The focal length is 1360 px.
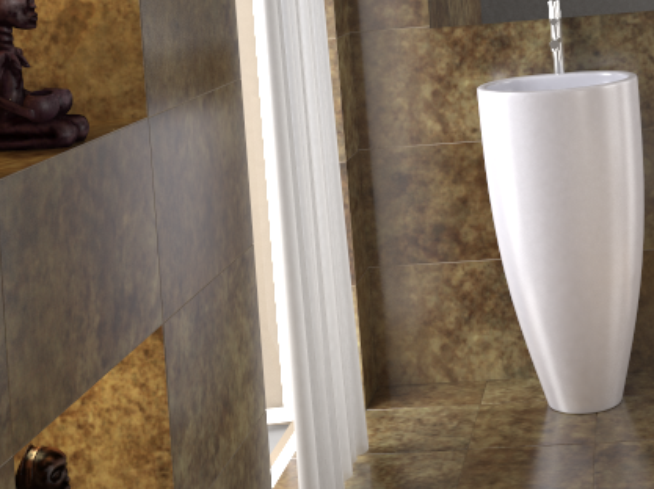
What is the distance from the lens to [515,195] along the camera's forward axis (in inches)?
149

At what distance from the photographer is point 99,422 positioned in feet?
8.56

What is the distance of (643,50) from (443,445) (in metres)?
1.24

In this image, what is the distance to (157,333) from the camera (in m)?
2.55

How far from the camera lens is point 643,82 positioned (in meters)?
4.02

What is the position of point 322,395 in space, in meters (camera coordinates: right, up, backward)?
(0.00, -0.34, -3.42)

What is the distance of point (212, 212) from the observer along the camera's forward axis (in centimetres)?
283

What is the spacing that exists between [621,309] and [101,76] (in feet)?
6.20

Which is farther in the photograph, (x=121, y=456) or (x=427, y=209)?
(x=427, y=209)

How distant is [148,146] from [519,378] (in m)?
2.12

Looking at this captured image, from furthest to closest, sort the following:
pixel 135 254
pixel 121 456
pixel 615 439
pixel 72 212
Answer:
pixel 615 439, pixel 121 456, pixel 135 254, pixel 72 212

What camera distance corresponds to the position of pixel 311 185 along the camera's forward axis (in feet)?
11.2

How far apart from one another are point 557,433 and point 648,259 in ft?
2.05

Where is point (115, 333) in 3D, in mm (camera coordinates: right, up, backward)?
(-331, -127, -2334)

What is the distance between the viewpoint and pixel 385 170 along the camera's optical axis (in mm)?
4249

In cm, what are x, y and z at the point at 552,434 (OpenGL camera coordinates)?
(60, -49, -384)

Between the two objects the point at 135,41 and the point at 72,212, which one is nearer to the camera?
the point at 72,212

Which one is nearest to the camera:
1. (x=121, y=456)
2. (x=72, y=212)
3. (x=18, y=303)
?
(x=18, y=303)

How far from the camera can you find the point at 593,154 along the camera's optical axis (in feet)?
12.1

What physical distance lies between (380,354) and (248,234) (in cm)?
139

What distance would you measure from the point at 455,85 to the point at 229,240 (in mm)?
1412

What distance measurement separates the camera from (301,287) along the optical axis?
3.27m

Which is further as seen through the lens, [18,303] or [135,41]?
[135,41]
